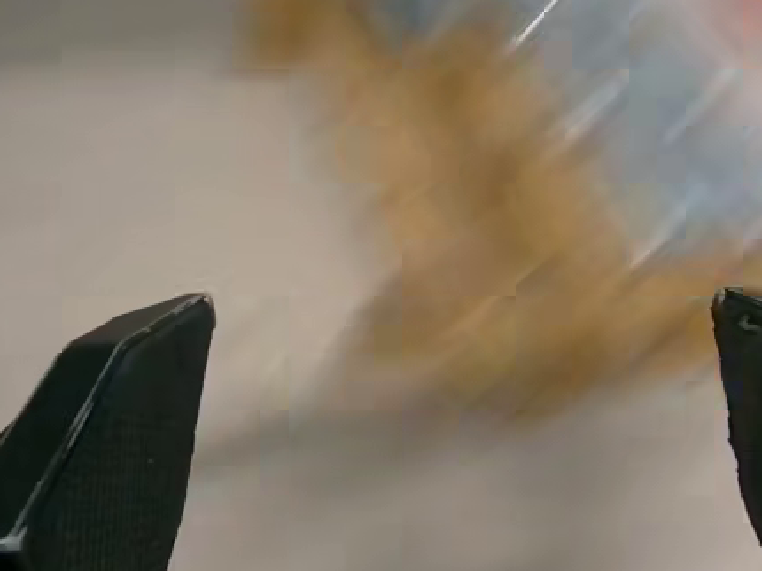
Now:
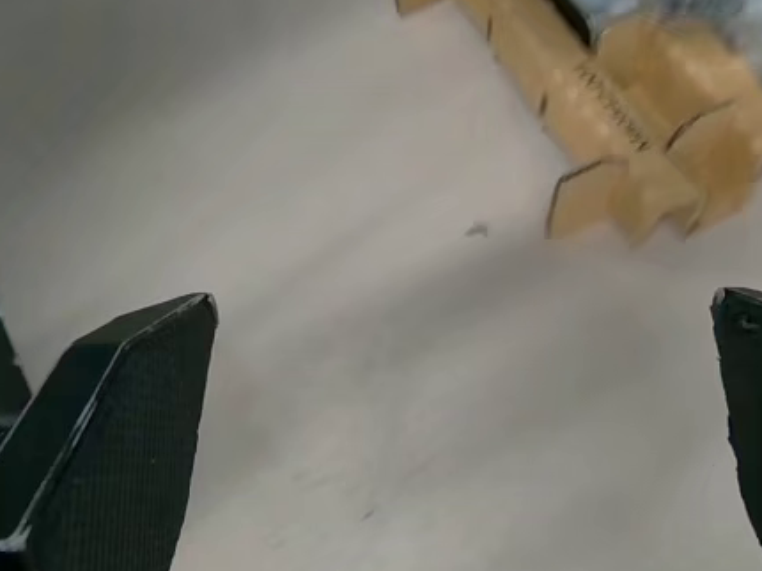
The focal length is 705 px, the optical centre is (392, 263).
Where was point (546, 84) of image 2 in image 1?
[388, 172]
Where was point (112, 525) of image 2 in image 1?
on the gripper
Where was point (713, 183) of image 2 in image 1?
[556, 337]
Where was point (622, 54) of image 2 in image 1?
[483, 166]
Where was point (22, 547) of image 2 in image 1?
on the gripper
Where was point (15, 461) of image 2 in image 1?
on the gripper
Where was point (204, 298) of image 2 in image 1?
on the gripper
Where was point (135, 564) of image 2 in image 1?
on the gripper
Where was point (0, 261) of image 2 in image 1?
out of view
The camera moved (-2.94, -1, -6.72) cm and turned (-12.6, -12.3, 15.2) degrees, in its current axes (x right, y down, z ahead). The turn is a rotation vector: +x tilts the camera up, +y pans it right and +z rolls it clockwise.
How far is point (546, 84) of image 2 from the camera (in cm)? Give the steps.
In image 1: (388, 172)
Lens distortion: small
With the camera's turn undone = (388, 172) rotated by (12.6, 12.3, -15.2) degrees = (497, -11)
Parallax in y = -11 − 84 = -95 px
Pixels from centre = -11 − 263 = -274 px
Depth = (focal length × move down − pixels from centre × move ahead) ÷ parallax = (705 × (-1) − (-274) × (-6.72)) ÷ (-95) = (-705 − 1841.28) ÷ (-95) = -2546.28 ÷ (-95) = 26.8 cm
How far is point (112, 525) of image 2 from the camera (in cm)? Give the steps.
In image 1: it moves with the camera, so can't triangulate
Depth by eye ≈ 6.6 cm
